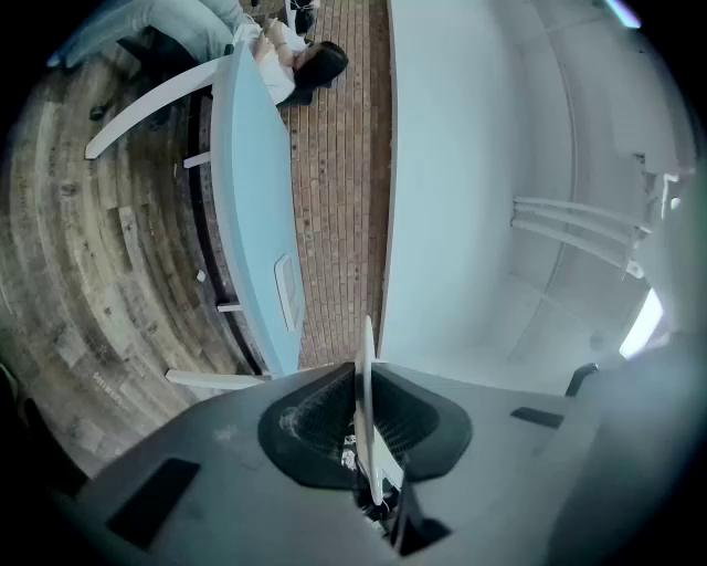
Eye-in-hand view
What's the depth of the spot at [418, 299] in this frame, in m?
~1.429 m
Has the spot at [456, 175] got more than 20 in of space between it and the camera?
Yes
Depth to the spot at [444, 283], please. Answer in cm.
~141.2 cm
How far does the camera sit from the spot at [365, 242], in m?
~1.255 m
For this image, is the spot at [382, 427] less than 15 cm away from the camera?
Yes
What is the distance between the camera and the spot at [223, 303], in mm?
~1157 mm
